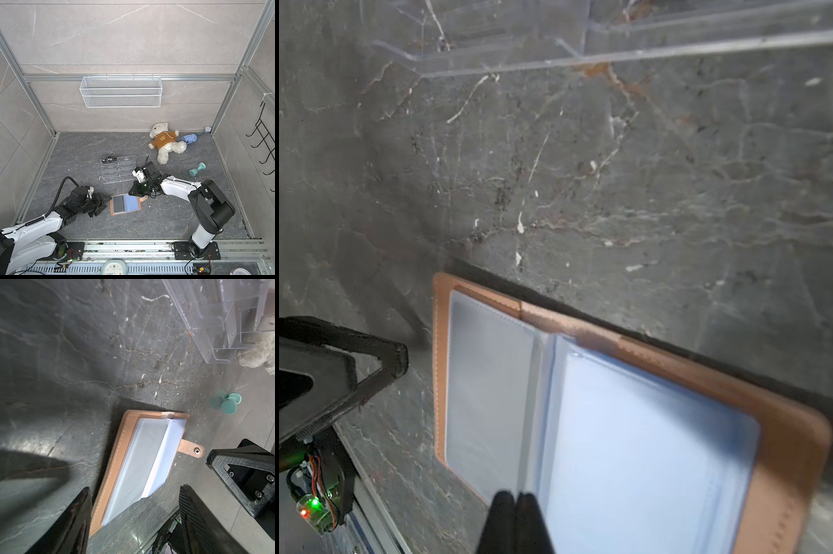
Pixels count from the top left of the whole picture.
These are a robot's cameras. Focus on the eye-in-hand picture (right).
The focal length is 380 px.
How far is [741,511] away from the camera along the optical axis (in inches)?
4.34

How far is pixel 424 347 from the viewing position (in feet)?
0.712

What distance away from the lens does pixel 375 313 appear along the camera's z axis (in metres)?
0.253

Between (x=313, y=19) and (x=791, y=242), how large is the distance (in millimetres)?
330

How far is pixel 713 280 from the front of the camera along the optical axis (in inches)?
4.48

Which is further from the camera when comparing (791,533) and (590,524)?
(590,524)

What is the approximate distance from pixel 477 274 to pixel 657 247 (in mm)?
89

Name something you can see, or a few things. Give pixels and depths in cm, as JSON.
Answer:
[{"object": "pale blue sleeve", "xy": [645, 470], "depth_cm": 12.5}]

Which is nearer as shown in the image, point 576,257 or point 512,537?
point 512,537

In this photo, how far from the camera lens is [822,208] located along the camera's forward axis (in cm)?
9.7

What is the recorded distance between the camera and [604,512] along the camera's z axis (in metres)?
0.137

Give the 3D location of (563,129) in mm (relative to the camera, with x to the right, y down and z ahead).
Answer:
(1, -50, 141)

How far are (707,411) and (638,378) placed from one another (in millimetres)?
21

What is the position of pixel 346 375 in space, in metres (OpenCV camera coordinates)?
(-0.086, 0.038, 0.146)

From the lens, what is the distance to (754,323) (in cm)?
10.9

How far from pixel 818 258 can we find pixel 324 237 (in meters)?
0.327

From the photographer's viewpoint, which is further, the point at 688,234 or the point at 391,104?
the point at 391,104

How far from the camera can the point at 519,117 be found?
15.3cm
